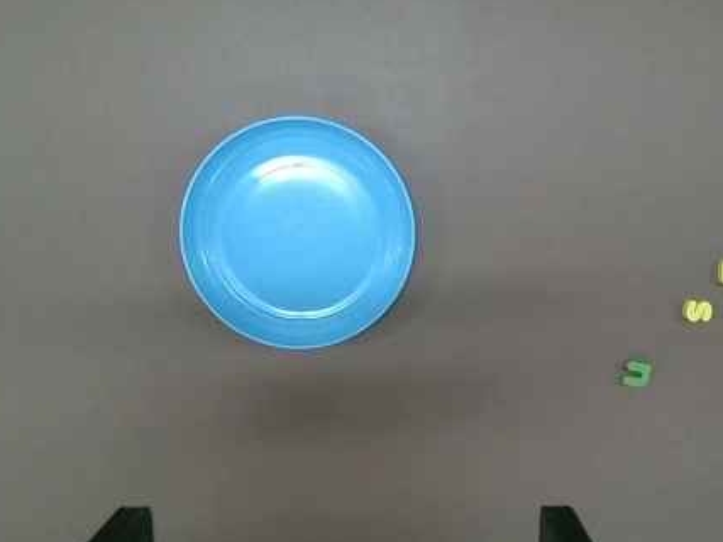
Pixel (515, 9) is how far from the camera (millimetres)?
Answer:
555 millimetres.
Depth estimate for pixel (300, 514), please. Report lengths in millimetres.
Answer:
623 millimetres.
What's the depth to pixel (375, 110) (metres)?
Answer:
0.568 metres.
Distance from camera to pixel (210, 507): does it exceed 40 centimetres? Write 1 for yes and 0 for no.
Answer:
1
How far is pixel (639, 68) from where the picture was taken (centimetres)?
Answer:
56.3 centimetres.
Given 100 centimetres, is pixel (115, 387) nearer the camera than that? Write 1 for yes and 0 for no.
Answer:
1
